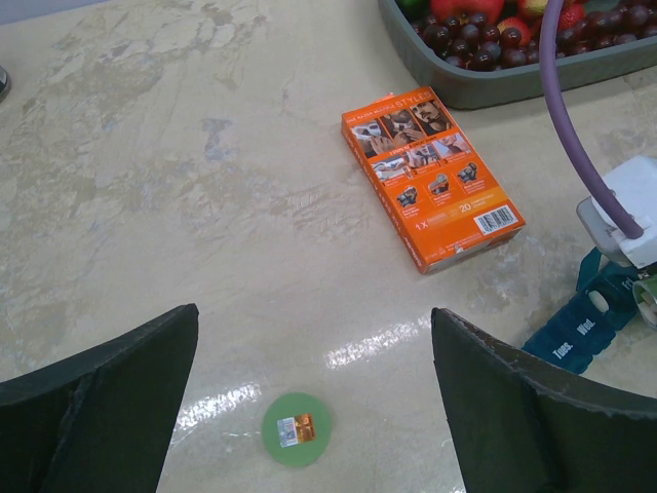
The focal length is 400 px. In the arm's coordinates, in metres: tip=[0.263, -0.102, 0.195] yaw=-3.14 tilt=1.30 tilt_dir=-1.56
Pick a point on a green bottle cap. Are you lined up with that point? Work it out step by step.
Green bottle cap: at (297, 429)
Where the gripper would land, going straight down: (327, 384)
Error right in the image ≈ -0.022 m
Error up in the image ≈ -0.033 m
Image right, in the arm's axes = (cos(yaw), sin(yaw)) = (cos(-3.14), sin(-3.14)) = (-1.000, -0.002)
Image up, in the arm's axes = (-sin(yaw), cos(yaw)) = (0.002, -1.000)
Move = error right * image right + error up * image up = -0.022 * (-1.000, -0.002) + (-0.033) * (0.002, -1.000) = (0.022, 0.033) m
New position = tip + move = (0.263, -0.102) + (0.022, 0.033) = (0.285, -0.069) m
Distance to move = sqrt(0.022^2 + 0.033^2) = 0.040 m
Lined up (within 0.02 m)? 0.040 >= 0.02, so no
